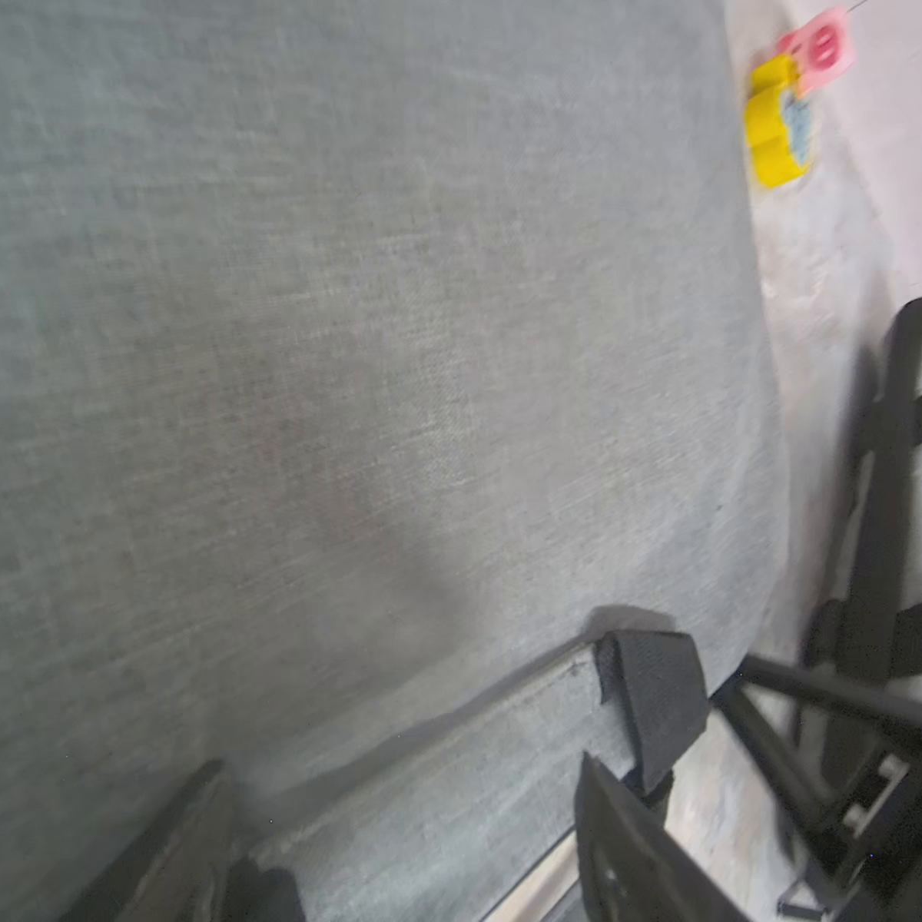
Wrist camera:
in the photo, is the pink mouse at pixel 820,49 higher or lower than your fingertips Higher.
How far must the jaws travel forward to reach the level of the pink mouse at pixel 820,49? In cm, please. 26 cm.
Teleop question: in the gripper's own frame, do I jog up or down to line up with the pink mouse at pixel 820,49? Up.
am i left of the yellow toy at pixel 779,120 Yes.
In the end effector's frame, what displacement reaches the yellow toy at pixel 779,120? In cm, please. Right: 18 cm / up: 12 cm / forward: 24 cm.
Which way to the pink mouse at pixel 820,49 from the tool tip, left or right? Right.
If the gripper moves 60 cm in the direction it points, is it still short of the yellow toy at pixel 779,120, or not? No.
